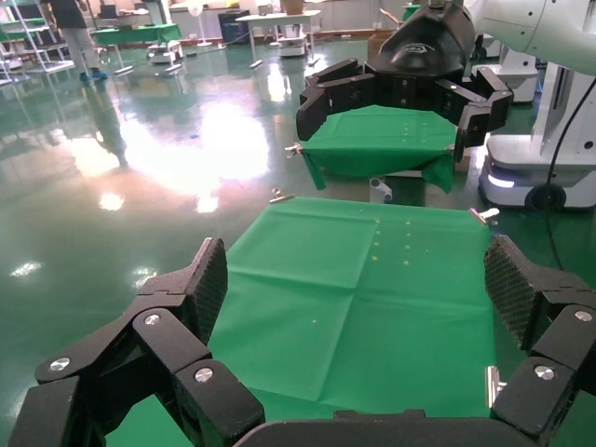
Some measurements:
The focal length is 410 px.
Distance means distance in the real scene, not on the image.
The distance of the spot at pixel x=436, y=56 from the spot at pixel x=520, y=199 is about 2.167 metres.
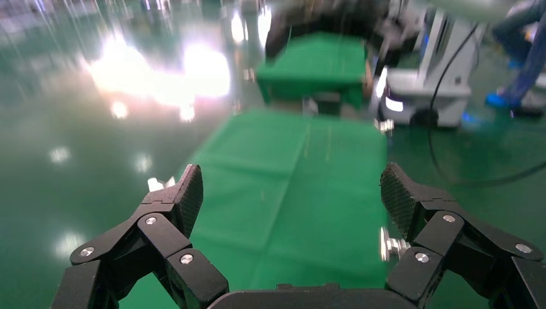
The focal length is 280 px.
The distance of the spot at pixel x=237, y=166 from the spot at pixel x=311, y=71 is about 0.880 metres.
